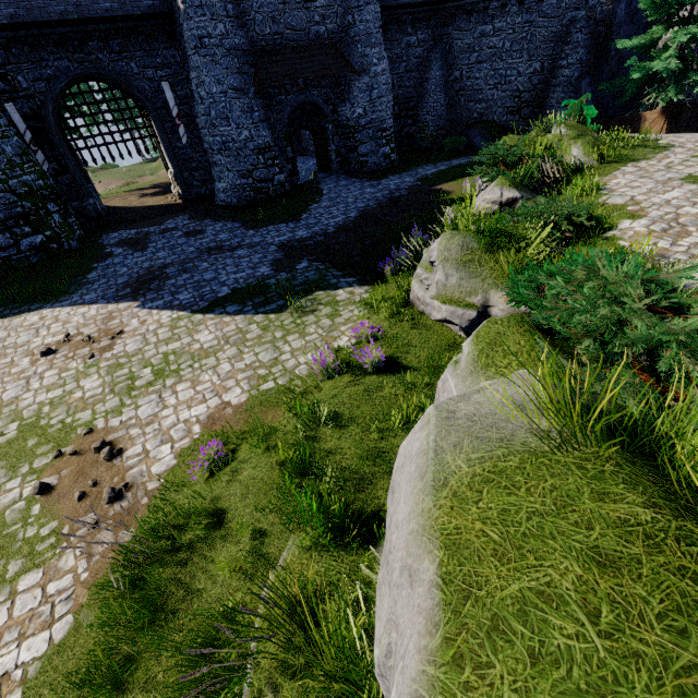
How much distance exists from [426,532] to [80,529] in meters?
6.13

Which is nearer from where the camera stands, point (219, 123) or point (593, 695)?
point (593, 695)

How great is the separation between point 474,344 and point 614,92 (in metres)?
23.3

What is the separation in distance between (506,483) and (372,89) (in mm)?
24575

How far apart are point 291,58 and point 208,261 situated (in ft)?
42.0

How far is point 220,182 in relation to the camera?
65.2 feet

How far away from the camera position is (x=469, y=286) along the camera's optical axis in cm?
630

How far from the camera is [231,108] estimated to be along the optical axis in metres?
17.4

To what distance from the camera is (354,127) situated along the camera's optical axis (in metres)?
21.5

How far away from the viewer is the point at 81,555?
207 inches

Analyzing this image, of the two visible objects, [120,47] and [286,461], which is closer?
[286,461]

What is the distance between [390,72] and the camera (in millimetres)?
23547

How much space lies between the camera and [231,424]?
22.7 feet

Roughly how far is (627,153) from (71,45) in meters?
24.0

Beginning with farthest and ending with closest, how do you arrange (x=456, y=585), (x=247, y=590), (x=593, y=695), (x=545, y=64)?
(x=545, y=64) → (x=247, y=590) → (x=456, y=585) → (x=593, y=695)

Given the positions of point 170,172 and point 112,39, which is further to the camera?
point 170,172

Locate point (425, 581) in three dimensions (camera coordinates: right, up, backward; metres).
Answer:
(0.43, -1.30, -1.95)

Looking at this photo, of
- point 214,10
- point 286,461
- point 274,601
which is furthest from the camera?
point 214,10

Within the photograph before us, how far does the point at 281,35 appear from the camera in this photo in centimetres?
1783

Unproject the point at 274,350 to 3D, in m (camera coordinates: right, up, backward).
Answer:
(-1.84, -0.04, -8.59)

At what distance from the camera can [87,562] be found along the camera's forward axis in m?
5.19

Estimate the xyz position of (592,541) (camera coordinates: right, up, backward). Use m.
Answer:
(1.21, -0.95, -1.73)

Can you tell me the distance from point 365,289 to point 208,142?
14.6 meters
